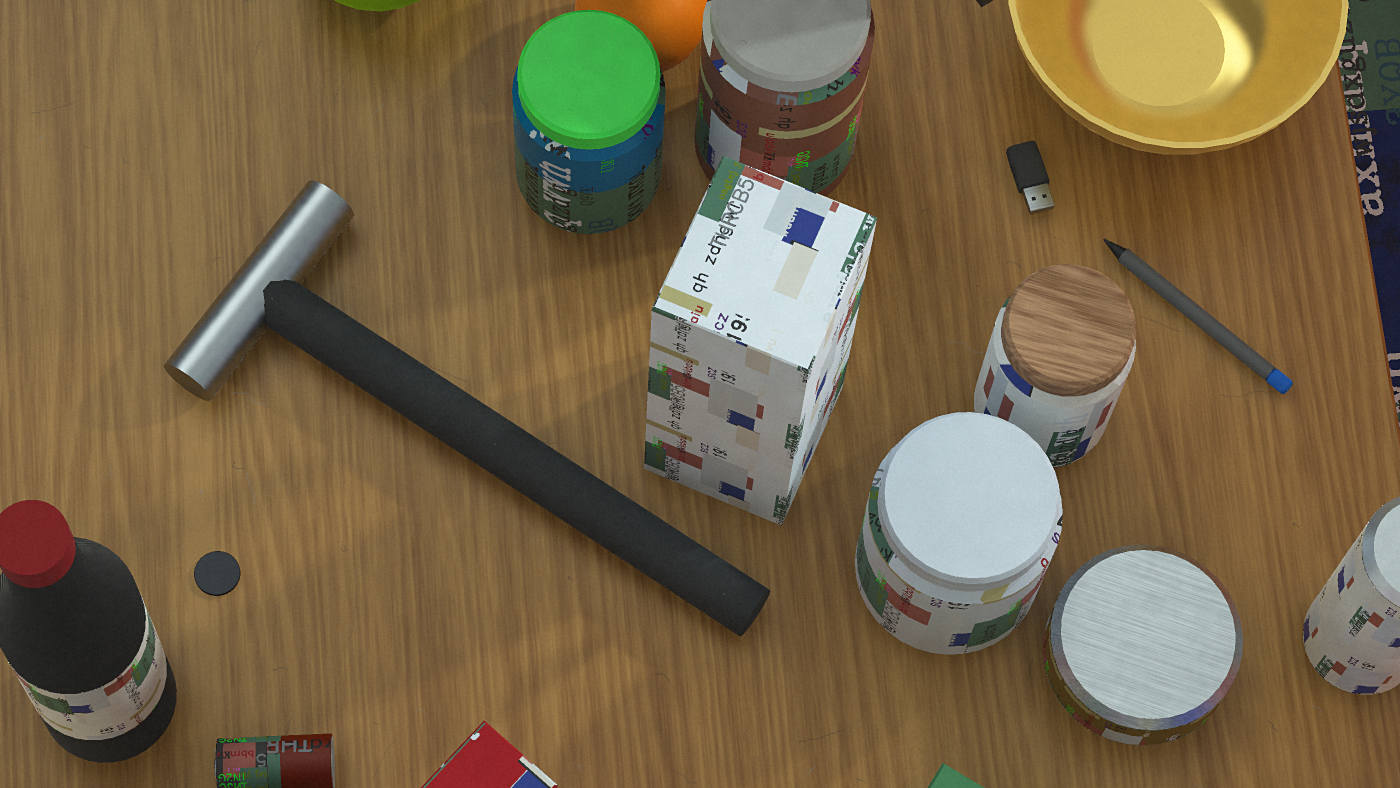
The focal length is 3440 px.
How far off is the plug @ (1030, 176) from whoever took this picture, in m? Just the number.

1.61

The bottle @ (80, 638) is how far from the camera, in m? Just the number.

1.36

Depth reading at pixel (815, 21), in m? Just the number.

1.49

